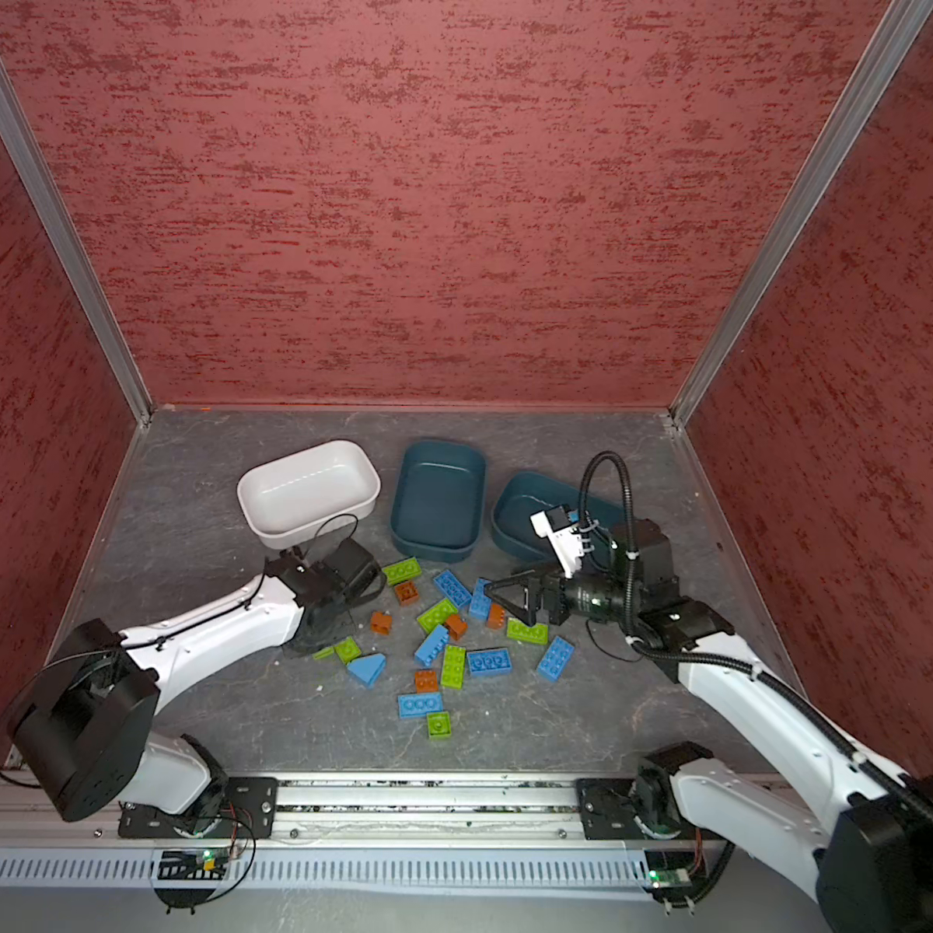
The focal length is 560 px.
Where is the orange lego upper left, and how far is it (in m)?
(407, 592), 0.957 m
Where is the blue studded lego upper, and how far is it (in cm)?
(478, 609), 92.9 cm
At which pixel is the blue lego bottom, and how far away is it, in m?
(410, 705), 0.835 m
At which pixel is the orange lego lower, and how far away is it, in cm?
(425, 683), 84.8 cm
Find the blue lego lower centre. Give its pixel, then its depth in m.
(480, 662), 0.871 m
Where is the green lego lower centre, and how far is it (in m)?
(453, 664), 0.875 m
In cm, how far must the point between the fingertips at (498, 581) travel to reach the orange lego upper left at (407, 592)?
21.3
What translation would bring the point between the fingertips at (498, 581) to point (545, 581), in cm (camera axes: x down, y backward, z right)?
-1.8, 8.8, 4.1
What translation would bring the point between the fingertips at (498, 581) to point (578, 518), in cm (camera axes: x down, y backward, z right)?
-9.6, 7.6, 8.7
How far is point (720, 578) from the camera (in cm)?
100.0
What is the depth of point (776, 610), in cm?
99.0
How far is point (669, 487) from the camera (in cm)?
112.8
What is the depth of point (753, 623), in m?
0.974
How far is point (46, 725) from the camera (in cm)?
44.5
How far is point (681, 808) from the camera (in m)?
0.634
